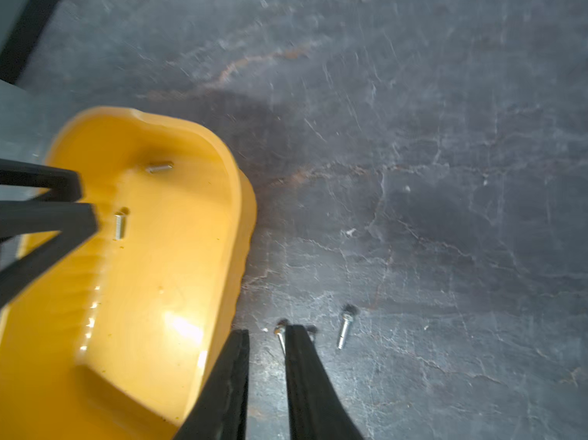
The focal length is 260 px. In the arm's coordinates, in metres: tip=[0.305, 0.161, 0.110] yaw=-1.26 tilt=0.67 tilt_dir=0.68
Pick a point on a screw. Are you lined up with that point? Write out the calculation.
Screw: at (348, 315)
Spot straight below the gripper: (306, 297)
Offset right in the image: about 0.030 m
Offset up in the image: about -0.009 m
Image right, in the arm's axes = (cos(yaw), sin(yaw)) = (cos(-1.26), sin(-1.26)) = (0.306, -0.952)
Image up, in the arm's axes = (-sin(yaw), cos(yaw)) = (0.952, 0.306)
Move = offset right * image right + offset up * image up = 0.030 * (0.306, -0.952) + (-0.009) * (0.952, 0.306) = (0.001, -0.031) m
New position = tip + move = (0.305, 0.161) + (0.001, -0.031) = (0.306, 0.130) m
Length of the move = sqrt(0.001^2 + (-0.031)^2) = 0.031 m
Lined up (within 0.02 m)? 0.031 >= 0.02, so no
